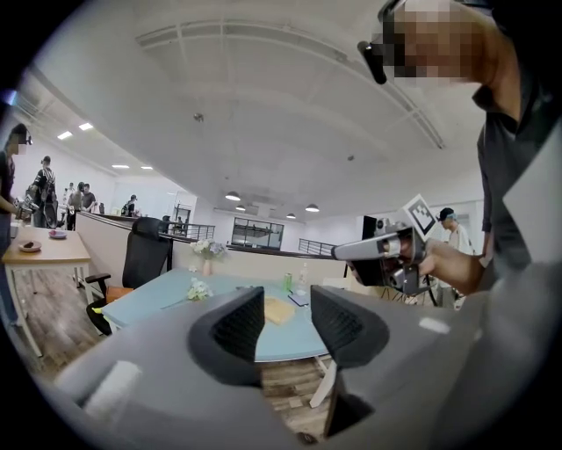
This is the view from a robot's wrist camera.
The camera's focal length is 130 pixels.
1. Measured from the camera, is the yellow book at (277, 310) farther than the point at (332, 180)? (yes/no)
No
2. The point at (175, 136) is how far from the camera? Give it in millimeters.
2161
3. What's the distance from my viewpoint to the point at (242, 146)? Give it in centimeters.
313.6
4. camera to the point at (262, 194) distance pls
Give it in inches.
229.3
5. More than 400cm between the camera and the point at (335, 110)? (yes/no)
No
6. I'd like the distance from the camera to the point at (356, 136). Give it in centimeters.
238.0
